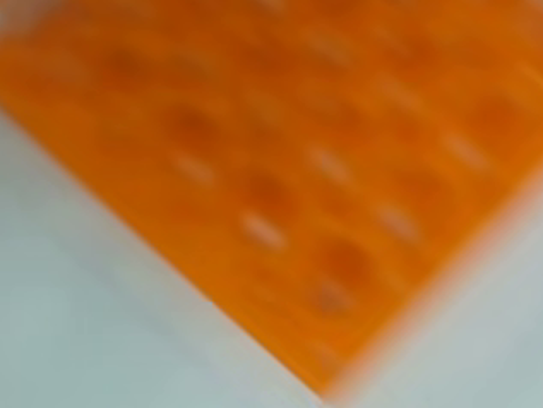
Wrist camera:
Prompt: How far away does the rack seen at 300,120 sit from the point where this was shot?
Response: About 35.3 centimetres

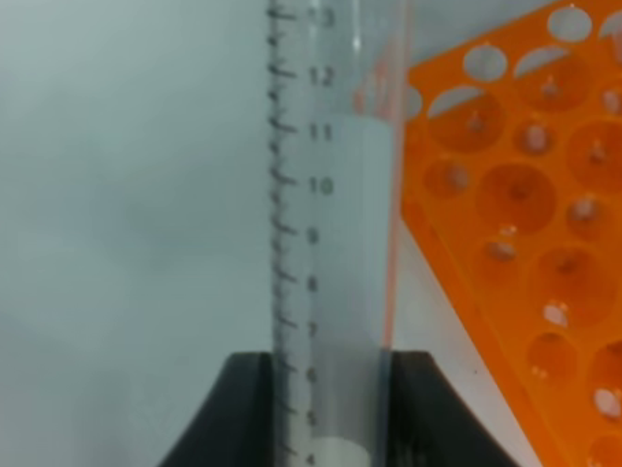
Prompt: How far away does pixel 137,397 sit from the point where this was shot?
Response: About 31.6 centimetres

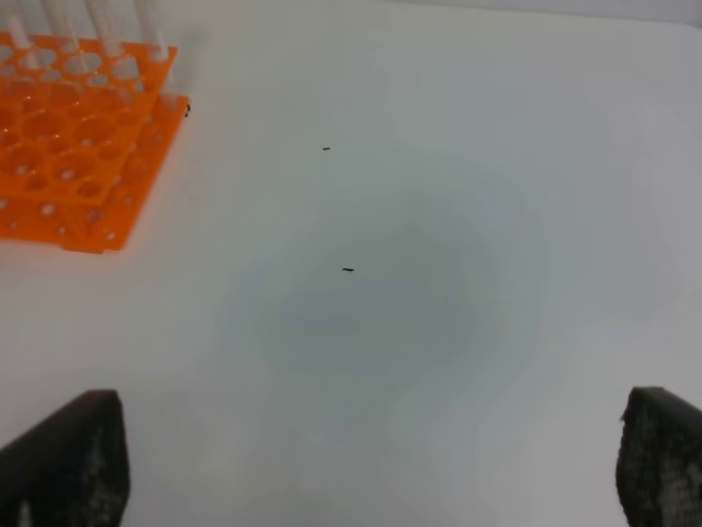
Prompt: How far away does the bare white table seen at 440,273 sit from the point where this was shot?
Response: About 47.2 centimetres

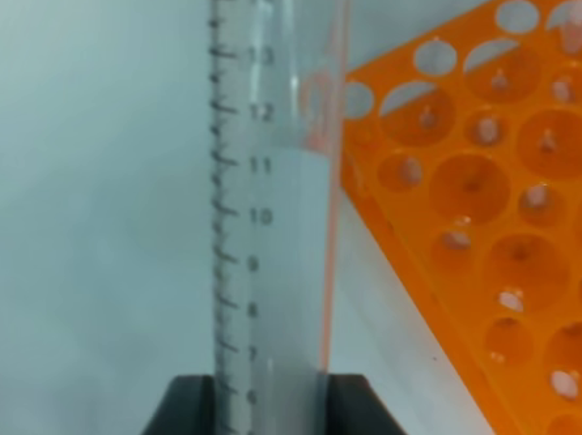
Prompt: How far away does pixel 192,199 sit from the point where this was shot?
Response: About 32.1 centimetres

